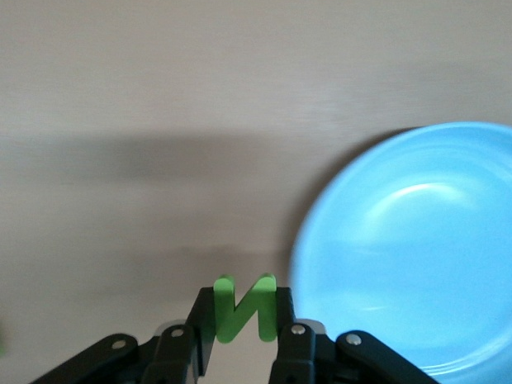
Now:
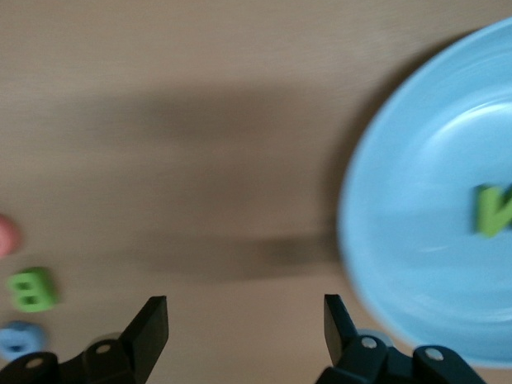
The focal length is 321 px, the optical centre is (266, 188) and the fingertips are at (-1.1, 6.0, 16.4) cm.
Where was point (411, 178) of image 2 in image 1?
[358, 230]
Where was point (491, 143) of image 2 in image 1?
[422, 214]
